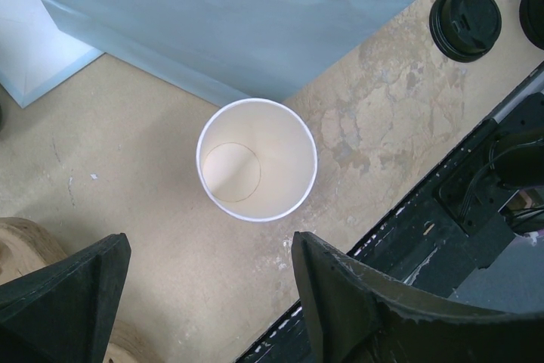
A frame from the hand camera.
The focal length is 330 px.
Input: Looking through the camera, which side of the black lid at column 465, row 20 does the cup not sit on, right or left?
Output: right
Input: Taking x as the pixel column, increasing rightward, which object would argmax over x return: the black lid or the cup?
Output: the black lid
